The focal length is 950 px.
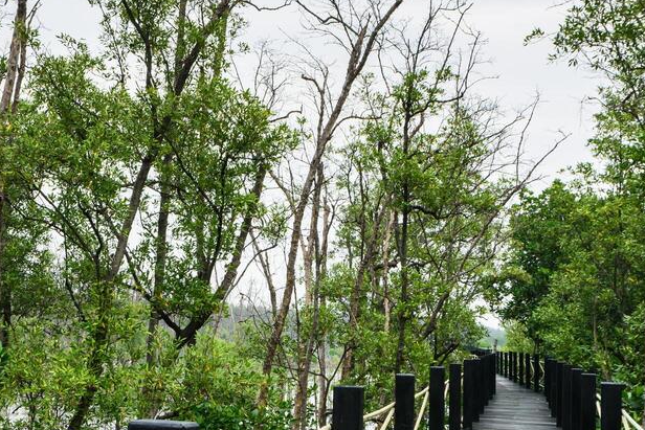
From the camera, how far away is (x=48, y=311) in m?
17.4

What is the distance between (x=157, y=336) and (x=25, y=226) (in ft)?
9.89

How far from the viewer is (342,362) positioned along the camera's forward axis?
20.8 m

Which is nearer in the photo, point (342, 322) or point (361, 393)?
point (361, 393)

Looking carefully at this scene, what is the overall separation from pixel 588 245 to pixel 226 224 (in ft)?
41.6

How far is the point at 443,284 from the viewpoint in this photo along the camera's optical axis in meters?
21.2

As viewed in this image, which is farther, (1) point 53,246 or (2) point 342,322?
(2) point 342,322

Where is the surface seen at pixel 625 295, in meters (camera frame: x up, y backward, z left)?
(-1.89, -23.74, -7.14)

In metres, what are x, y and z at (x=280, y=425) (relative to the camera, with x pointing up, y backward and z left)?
(-3.92, -17.93, 0.83)

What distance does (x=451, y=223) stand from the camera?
83.6 feet

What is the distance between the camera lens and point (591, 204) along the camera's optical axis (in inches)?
694

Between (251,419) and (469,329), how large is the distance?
12546 mm

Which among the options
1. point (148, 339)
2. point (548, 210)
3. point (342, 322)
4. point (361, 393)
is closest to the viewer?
point (361, 393)

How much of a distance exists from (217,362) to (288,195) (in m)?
9.88

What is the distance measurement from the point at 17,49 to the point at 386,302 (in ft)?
32.3

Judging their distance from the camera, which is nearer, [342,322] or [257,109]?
[257,109]

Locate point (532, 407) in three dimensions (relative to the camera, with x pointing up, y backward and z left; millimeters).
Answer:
(-4017, -20788, -4331)

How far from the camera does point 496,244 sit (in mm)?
29884

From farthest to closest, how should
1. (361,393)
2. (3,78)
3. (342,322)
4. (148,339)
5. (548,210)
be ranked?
(548,210) → (342,322) → (3,78) → (148,339) → (361,393)

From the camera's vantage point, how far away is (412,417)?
22.1 feet

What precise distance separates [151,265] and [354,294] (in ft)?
19.9

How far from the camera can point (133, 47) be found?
16184 millimetres

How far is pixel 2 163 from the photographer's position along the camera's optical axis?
536 inches
